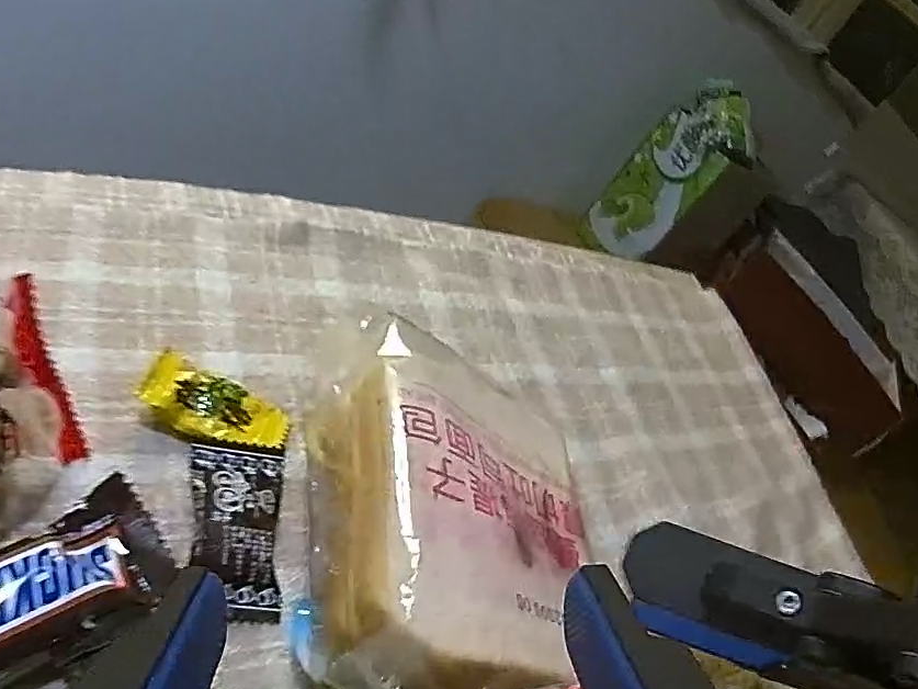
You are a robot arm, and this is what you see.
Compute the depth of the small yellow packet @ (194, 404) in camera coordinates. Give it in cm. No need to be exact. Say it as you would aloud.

Twenty centimetres.

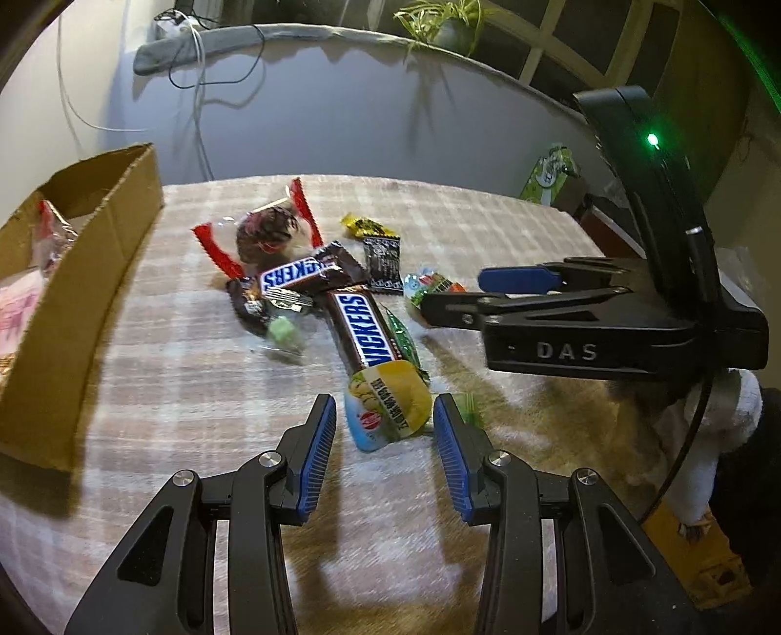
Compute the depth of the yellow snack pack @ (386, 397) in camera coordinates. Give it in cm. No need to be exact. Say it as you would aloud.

Thirteen centimetres.

